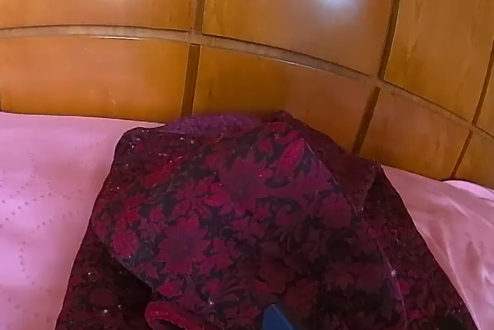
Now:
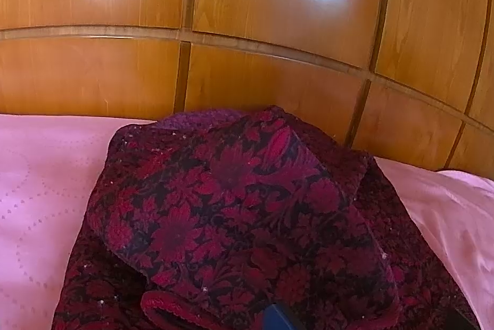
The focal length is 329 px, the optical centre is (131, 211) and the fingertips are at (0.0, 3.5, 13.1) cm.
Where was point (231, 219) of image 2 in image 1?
[240, 232]
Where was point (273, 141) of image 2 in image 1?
[286, 153]
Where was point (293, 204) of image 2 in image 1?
[304, 219]
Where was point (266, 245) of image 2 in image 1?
[275, 259]
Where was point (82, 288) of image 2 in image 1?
[85, 296]
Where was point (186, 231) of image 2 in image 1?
[193, 242]
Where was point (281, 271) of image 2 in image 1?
[289, 285]
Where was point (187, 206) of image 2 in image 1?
[195, 217]
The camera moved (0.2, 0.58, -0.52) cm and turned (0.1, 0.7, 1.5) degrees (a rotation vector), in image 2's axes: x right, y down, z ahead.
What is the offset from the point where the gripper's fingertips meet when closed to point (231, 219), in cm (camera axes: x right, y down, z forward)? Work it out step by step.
Match in image 1: (240, 232)
Lens distortion: small
Corrected for the turn = (240, 232) rotated by (-0.1, -0.7, -1.5) degrees = (236, 230)
Disparity in y = 230 - 219 = 11 px
Pixels from centre = 230 - 211 = 19 px
Depth = (focal length · move down - pixels from centre · move ahead) / disparity = (329 · 0.58 - 19 · (-0.52)) / 11 = (190.82 - (-9.88)) / 11 = 200.7 / 11 = 18.2 cm
Right of the camera = (x - centre x) · depth / focal length = (231 - 131) · 18.2 / 329 = 5.5 cm
Down from the camera = (y - centre y) · depth / focal length = (219 - 211) · 18.2 / 329 = 0.4 cm
From the fingertips = (right, down, depth) - fingertips = (5.5, 0.4, 18.2) - (0.0, 3.5, 13.1) = (5.5, -3.1, 5.1) cm
Would the fingertips close on that exact spot? no
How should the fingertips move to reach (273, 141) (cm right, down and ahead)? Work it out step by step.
Match in image 1: (286, 153)
Lens distortion: too large to triangulate
Depth by eye ≈ 17.7 cm
Right of the camera ≈ 8.3 cm
Down from the camera ≈ -4.1 cm
From the fingertips = (right, down, depth) - fingertips = (8.3, -4.1, 17.7) - (0.0, 3.5, 13.1) = (8.3, -7.6, 4.6) cm
Would the fingertips close on that exact spot? no
